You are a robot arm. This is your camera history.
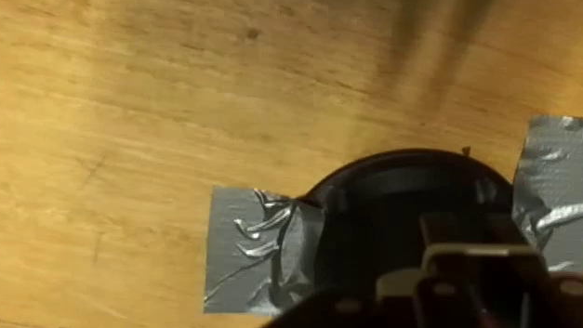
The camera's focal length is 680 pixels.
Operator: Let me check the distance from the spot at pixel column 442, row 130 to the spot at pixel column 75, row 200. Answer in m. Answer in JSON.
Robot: {"result_m": 0.143}
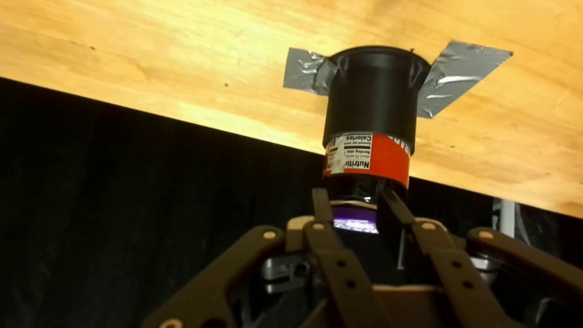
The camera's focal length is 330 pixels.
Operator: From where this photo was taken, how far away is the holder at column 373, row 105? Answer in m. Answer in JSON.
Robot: {"result_m": 0.266}
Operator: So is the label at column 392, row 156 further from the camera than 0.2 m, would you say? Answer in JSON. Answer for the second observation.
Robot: {"result": true}
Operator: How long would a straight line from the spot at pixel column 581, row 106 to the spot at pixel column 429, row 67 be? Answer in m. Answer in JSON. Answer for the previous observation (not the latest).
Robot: {"result_m": 0.061}
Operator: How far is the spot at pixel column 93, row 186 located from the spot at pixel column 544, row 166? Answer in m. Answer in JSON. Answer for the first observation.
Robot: {"result_m": 0.174}
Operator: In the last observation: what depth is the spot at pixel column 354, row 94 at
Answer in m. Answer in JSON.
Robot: {"result_m": 0.273}
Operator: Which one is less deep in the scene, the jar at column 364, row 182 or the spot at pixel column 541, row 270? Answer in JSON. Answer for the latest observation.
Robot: {"result": "spot at pixel column 541, row 270"}
